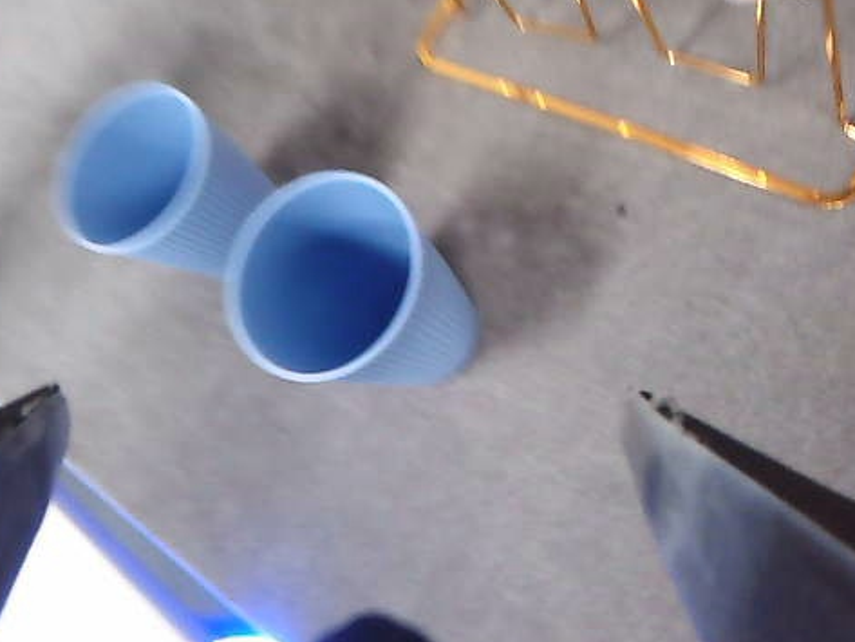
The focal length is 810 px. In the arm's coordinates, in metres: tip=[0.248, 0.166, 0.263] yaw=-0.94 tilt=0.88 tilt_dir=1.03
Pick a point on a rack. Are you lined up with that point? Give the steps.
Rack: pixel (626, 129)
Spot straight below the gripper: (606, 534)
Gap right in the picture ≈ 0.031 m
Gap up in the picture ≈ 0.178 m
Picture right, in the arm's axes = (cos(yaw), sin(yaw)) = (cos(-0.94), sin(-0.94)) = (0.590, -0.808)
Picture up, in the arm's axes = (-sin(yaw), cos(yaw)) = (0.808, 0.590)
Move = gap right × picture right + gap up × picture up = 0.031 × (0.590, -0.808) + 0.178 × (0.808, 0.590) = (0.162, 0.080) m
New position = tip + move = (0.248, 0.166) + (0.162, 0.080) = (0.410, 0.246) m
Length of the move = √(0.162² + 0.080²) = 0.181 m
Lined up (within 0.02 m)? 0.181 ≥ 0.02, so no
